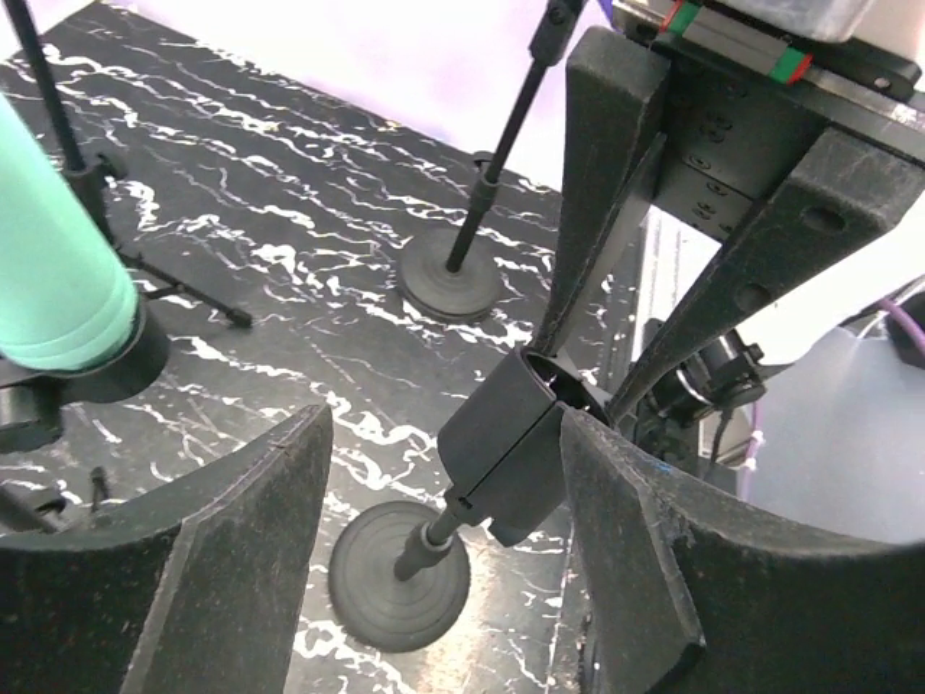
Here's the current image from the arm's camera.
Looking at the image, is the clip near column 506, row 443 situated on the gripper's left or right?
Right.
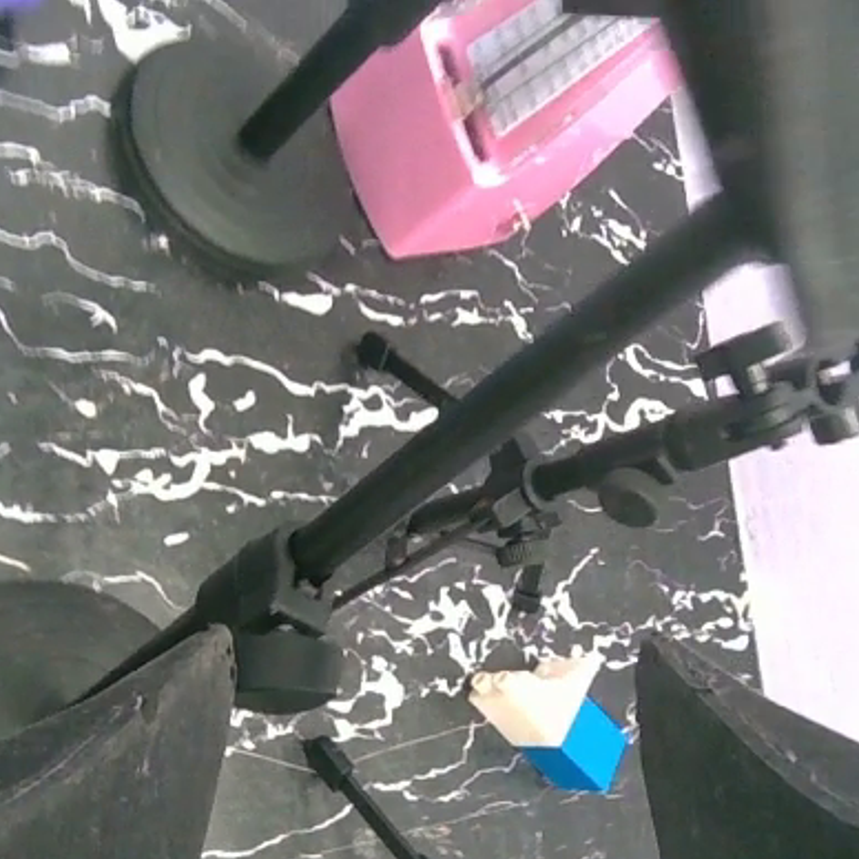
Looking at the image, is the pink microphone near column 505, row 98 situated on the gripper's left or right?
Right.
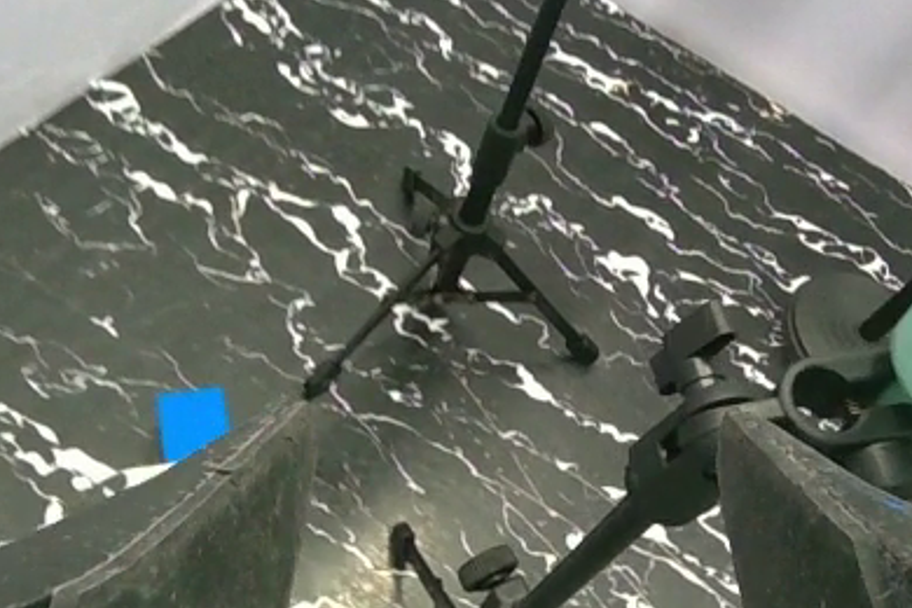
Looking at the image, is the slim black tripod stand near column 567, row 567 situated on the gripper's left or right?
Right.
